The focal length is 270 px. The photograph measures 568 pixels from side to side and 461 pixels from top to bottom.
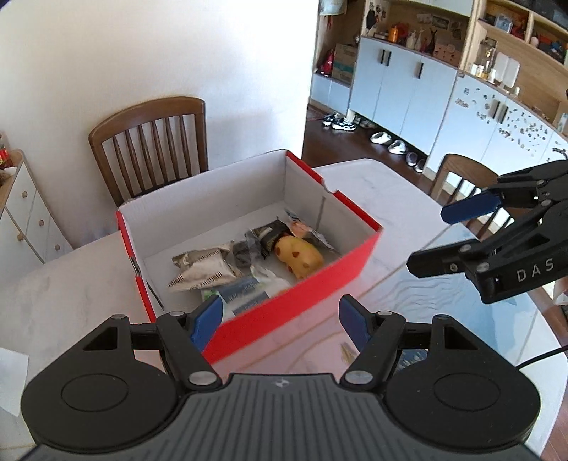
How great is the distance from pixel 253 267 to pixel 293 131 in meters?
1.14

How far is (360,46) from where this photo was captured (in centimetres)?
192.6

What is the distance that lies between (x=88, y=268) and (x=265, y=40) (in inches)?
40.44

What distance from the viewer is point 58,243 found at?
78.5 centimetres

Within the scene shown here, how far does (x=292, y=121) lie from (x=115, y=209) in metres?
0.95

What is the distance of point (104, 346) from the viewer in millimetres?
71

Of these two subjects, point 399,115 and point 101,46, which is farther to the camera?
point 399,115

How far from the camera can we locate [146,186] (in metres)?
0.99

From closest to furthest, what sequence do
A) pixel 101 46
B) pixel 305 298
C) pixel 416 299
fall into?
pixel 305 298 → pixel 416 299 → pixel 101 46

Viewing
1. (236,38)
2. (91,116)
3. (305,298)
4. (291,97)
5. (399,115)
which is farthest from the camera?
(399,115)

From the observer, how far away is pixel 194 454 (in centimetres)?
3.5

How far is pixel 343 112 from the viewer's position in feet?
8.31

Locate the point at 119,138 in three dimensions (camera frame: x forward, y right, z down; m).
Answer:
(0.805, -0.595, -0.361)

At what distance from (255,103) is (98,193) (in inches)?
30.82

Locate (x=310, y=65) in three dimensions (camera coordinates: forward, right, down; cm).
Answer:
(105.8, 14.0, -80.4)

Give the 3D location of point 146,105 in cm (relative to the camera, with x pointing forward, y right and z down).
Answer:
(78.3, -48.2, -46.9)

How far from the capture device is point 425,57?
58.46 inches

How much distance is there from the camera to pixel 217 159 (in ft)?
3.83

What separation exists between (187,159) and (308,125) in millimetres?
1827

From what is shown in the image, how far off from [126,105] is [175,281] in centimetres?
81.3

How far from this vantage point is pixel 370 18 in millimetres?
1713

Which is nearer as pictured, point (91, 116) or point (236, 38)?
point (91, 116)

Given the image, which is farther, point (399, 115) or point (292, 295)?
point (399, 115)
